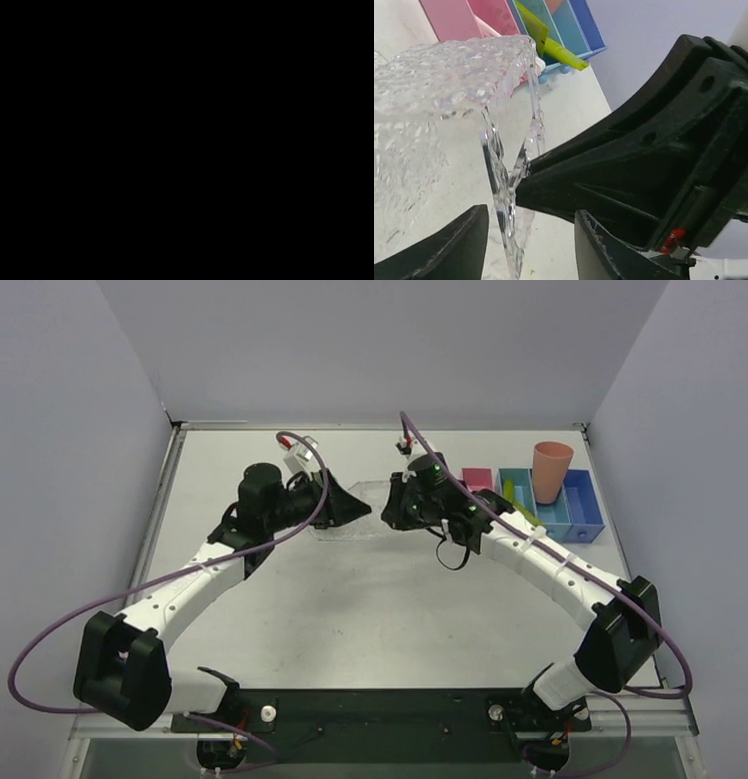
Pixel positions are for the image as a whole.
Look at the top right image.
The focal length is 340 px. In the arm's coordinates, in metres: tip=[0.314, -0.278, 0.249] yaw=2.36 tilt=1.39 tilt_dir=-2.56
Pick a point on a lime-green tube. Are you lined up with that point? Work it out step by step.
Lime-green tube: at (550, 43)
Where the gripper would land if it went straight down: (511, 220)
Offset right in the image ≈ 0.179 m
Offset up in the image ≈ 0.327 m
Image right, in the arm's axes = (cos(yaw), sin(yaw)) = (cos(2.36), sin(2.36)) = (-0.710, 0.704)
Image up, in the arm's axes = (-sin(yaw), cos(yaw)) = (-0.704, -0.710)
Move = offset right × image right + offset up × image up = 0.179 × (-0.710, 0.704) + 0.327 × (-0.704, -0.710) = (-0.357, -0.106) m
New position = tip + move = (0.314, -0.278) + (-0.357, -0.106) = (-0.043, -0.384) m
Distance to move = √((-0.357)² + (-0.106)²) = 0.372 m
Lined up (within 0.02 m)? 0.372 ≥ 0.02, so no
